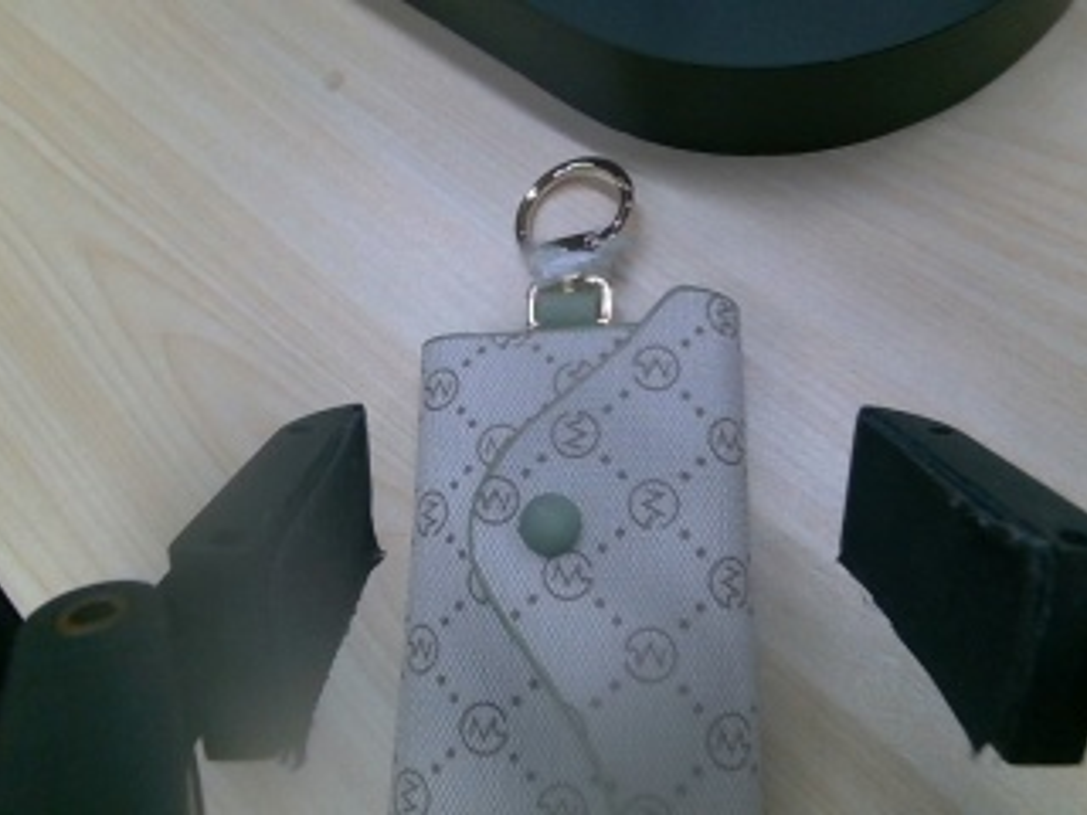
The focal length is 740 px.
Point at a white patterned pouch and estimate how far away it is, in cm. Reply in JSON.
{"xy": [582, 701], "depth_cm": 11.7}
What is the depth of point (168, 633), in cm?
6.2
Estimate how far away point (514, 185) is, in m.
0.179
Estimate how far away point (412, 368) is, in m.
0.172
